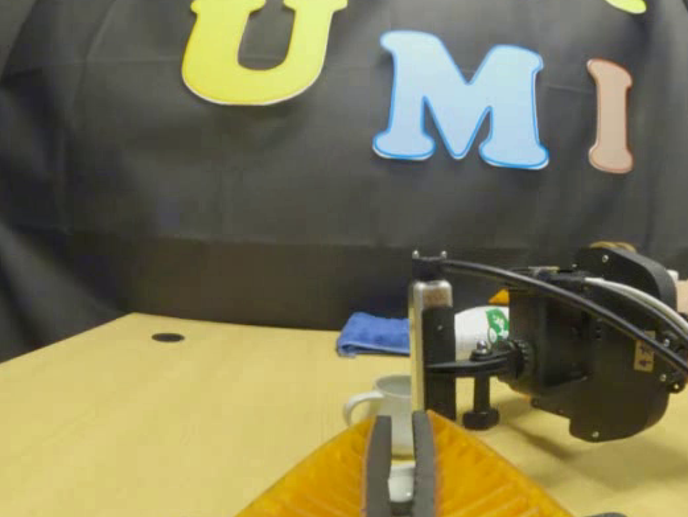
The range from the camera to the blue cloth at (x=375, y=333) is 714 millimeters.
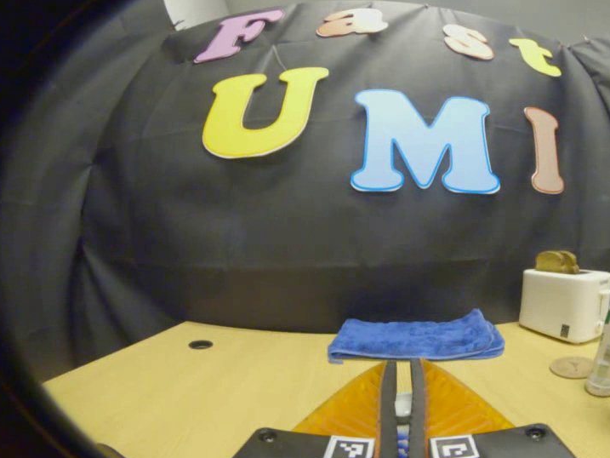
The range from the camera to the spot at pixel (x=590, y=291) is 278 millimeters.
